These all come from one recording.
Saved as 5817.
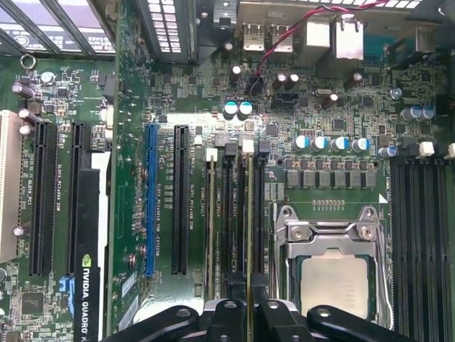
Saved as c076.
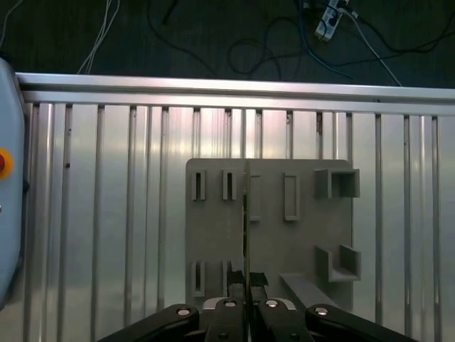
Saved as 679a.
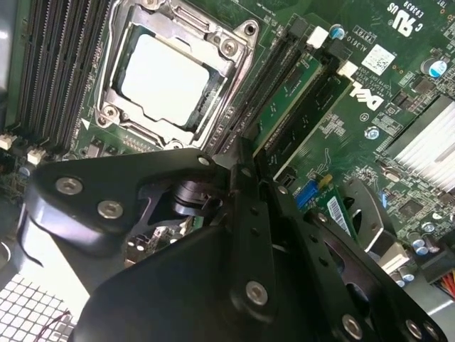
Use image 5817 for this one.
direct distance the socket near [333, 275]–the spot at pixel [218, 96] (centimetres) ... 13.5
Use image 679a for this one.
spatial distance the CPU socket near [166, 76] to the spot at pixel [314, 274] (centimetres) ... 12.8
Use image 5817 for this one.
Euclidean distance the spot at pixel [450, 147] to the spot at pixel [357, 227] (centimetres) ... 7.8
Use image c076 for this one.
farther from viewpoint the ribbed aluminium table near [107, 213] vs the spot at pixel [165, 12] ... spot at pixel [165, 12]
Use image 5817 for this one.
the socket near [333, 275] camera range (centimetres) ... 17.7
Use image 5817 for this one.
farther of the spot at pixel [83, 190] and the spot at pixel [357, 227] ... spot at pixel [357, 227]
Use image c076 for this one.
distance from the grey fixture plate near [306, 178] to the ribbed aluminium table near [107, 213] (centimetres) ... 25.0
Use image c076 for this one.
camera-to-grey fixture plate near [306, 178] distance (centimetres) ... 35.3
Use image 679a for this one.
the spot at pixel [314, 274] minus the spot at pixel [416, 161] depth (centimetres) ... -8.5
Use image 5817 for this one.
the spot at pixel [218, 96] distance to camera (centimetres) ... 18.7
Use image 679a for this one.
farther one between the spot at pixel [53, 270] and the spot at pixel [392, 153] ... spot at pixel [392, 153]
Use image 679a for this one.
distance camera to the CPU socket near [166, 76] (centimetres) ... 15.8
